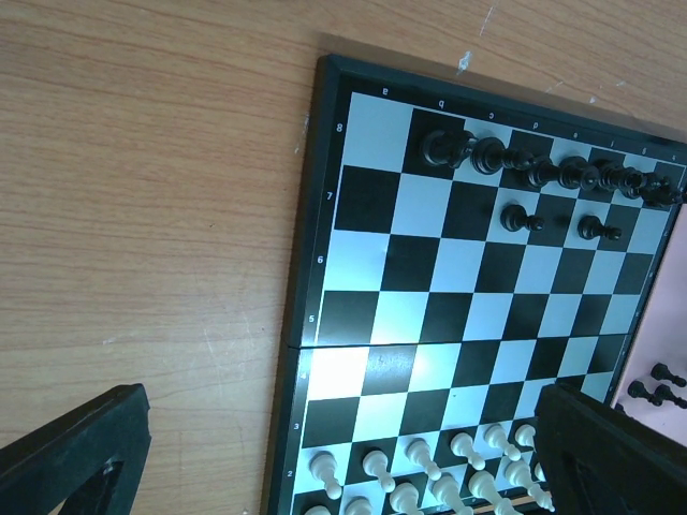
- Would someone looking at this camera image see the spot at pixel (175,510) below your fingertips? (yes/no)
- yes
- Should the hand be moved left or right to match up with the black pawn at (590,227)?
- right
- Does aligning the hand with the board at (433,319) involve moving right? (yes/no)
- yes
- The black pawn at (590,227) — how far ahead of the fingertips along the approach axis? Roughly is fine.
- 176 mm
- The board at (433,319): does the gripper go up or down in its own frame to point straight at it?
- down
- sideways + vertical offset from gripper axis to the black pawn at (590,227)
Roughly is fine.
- 157 mm right, then 21 mm down
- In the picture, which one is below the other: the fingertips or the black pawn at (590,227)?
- the fingertips
